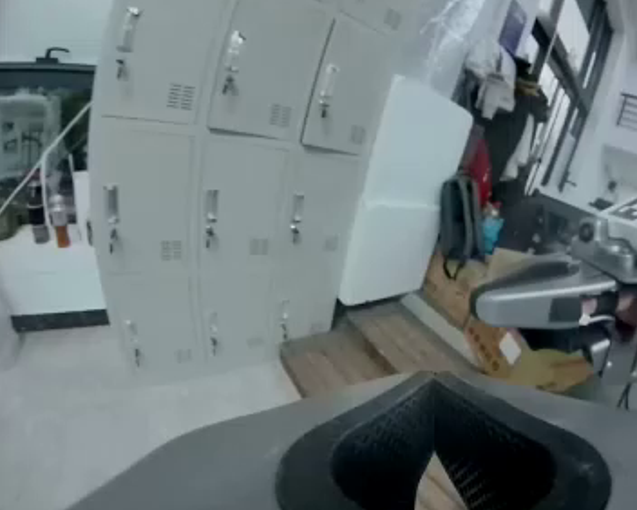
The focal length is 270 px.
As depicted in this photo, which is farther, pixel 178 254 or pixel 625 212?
pixel 178 254

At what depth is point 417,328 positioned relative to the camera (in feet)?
4.434

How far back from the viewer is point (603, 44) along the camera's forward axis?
206.1 cm

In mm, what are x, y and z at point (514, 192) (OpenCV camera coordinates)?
(1366, -456, 1574)

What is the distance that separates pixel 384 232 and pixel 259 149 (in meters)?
0.610

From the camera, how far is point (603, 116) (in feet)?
8.351

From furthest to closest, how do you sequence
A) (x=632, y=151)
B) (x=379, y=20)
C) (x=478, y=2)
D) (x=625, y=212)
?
(x=632, y=151), (x=478, y=2), (x=379, y=20), (x=625, y=212)

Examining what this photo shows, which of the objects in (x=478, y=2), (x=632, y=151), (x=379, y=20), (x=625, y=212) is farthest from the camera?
(x=632, y=151)

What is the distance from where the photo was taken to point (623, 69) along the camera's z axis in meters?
2.139

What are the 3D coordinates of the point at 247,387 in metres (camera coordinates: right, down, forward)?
(-0.335, 0.568, 1.205)

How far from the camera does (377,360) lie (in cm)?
124.7

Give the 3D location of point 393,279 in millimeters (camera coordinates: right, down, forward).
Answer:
(370, 127, 1355)

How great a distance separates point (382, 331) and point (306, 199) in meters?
0.755

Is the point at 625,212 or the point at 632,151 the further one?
the point at 632,151

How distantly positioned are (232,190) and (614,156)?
19.455 ft

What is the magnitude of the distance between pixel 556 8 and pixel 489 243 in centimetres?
302.3

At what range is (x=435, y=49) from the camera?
37.24 inches

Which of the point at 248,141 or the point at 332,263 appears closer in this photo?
the point at 248,141

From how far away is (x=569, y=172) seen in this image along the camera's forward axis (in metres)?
3.047

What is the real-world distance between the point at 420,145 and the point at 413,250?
520 mm

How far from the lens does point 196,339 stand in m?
1.118

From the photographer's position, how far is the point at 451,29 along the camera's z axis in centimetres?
92.1

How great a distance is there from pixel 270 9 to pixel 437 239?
122.2 cm
